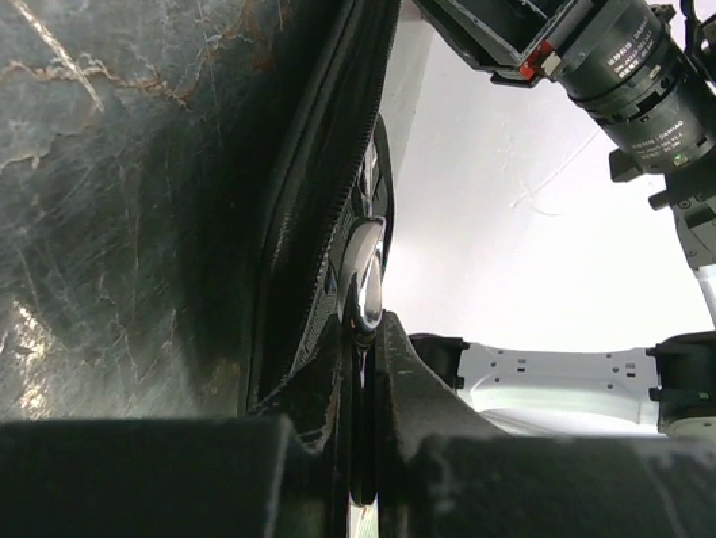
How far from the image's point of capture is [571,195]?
2.618 feet

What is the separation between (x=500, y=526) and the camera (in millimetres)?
30

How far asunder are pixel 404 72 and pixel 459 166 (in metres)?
0.32

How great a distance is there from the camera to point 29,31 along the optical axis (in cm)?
7.4

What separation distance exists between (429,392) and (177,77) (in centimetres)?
8.5

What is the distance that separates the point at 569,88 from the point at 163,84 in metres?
0.24

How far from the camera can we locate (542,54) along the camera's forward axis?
9.86 inches

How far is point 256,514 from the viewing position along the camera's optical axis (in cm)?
3.2

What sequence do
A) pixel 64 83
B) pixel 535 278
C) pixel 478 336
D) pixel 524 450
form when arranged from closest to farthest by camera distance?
pixel 524 450 → pixel 64 83 → pixel 535 278 → pixel 478 336

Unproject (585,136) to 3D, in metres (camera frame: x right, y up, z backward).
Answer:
(0.333, 0.194, -0.759)

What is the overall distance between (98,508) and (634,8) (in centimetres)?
30.3

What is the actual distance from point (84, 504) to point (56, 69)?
2.85 inches

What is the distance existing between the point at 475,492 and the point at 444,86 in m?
0.79

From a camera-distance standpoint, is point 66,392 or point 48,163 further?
point 66,392

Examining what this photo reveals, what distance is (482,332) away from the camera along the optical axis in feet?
3.08

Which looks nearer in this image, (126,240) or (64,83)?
(64,83)

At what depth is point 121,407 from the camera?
13.3 cm

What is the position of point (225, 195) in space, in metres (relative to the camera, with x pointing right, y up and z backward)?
(-0.040, 0.022, -0.160)

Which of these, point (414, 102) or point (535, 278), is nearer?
point (414, 102)

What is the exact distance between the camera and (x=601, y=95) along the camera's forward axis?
28.0 cm

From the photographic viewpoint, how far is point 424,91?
2.519 feet

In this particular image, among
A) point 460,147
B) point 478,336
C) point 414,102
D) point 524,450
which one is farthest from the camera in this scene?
point 478,336

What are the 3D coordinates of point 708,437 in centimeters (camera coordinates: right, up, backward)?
(31.5, -15.1, -46.6)
